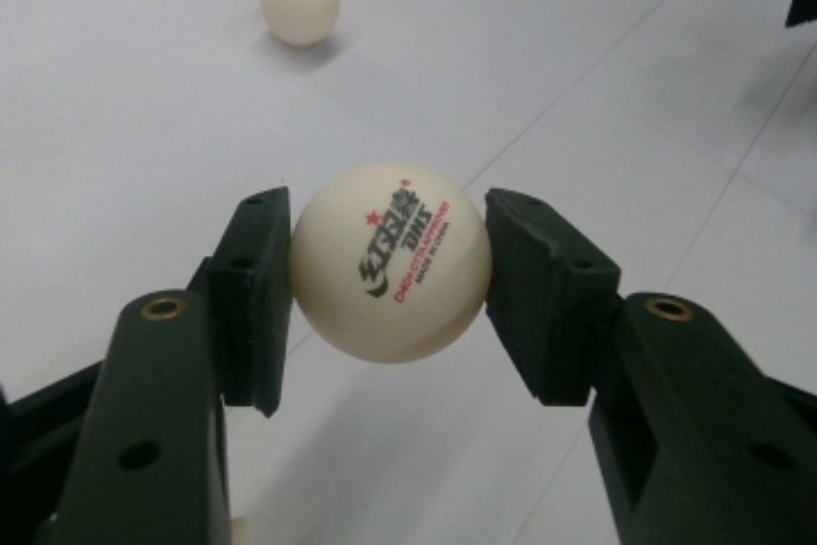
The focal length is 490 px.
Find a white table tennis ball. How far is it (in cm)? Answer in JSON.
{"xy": [312, 23], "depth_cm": 23.9}
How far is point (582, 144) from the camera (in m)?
0.247
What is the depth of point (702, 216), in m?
0.230
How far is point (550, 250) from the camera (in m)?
0.086
